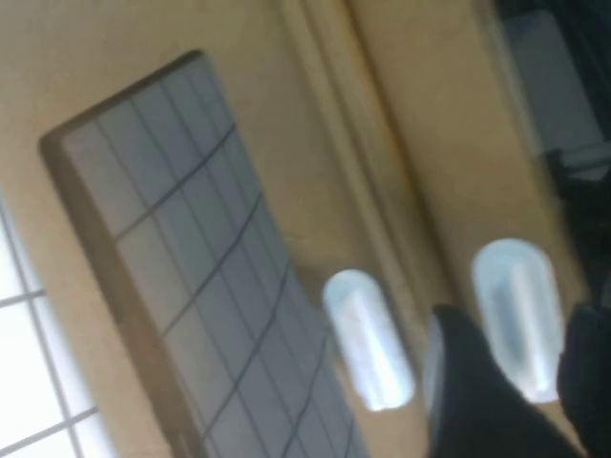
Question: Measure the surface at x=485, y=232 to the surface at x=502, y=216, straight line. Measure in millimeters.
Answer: around 5 millimeters

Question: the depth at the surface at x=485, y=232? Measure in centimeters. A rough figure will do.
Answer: around 13 centimeters

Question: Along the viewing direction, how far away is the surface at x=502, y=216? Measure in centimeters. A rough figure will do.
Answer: around 12 centimeters

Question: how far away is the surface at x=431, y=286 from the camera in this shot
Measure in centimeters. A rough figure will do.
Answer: around 14 centimeters

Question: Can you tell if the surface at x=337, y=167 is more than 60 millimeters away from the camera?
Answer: yes

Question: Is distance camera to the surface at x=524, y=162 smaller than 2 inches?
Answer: no

